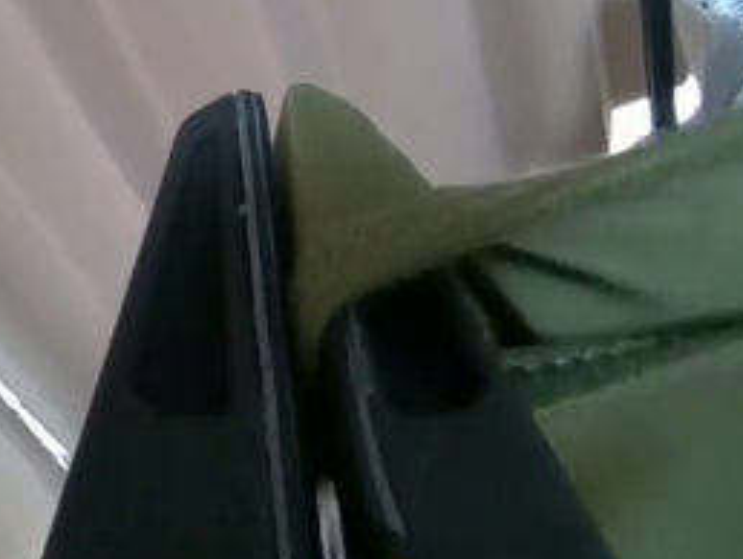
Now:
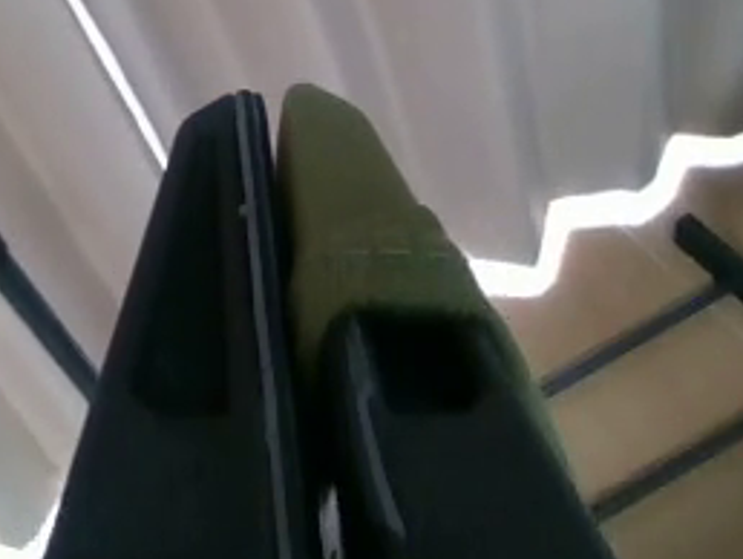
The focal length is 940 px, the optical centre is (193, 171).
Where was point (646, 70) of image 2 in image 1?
[475, 118]
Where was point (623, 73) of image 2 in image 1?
[450, 124]
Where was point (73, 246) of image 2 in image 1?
out of view
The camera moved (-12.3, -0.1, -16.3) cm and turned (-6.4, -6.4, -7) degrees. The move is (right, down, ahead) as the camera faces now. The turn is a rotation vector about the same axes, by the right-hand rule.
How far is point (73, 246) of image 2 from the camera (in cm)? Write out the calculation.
Same point in image 1: out of view, so can't triangulate
Depth ≈ 103.9 cm
